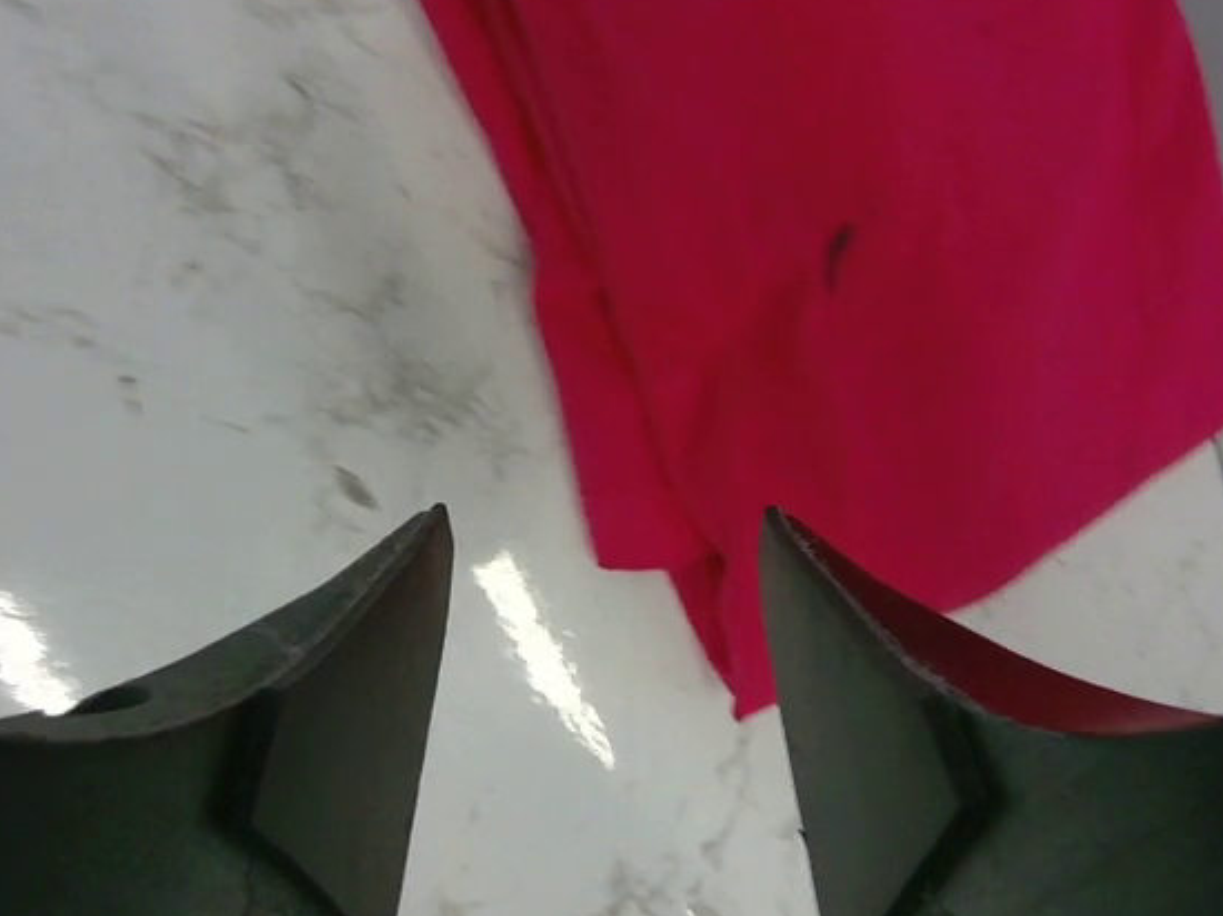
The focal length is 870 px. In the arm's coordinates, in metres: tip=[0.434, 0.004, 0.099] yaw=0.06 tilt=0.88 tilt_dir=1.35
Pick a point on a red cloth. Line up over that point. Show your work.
Red cloth: pixel (854, 145)
Going straight down, the gripper lands at: (496, 483)
Gap right in the picture ≈ 0.087 m
Gap up in the picture ≈ 0.088 m
Picture right, in the arm's axes = (cos(yaw), sin(yaw)) = (cos(0.06), sin(0.06)) = (0.998, 0.060)
Picture up, in the arm's axes = (-sin(yaw), cos(yaw)) = (-0.060, 0.998)
Move = gap right × picture right + gap up × picture up = 0.087 × (0.998, 0.060) + 0.088 × (-0.060, 0.998) = (0.082, 0.093) m
Goal = tip + move = (0.434, 0.004) + (0.082, 0.093) = (0.516, 0.097) m
Distance to move = √(0.082² + 0.093²) = 0.124 m
Lined up before moving (within 0.02 m)? 0.124 ≥ 0.02, so no
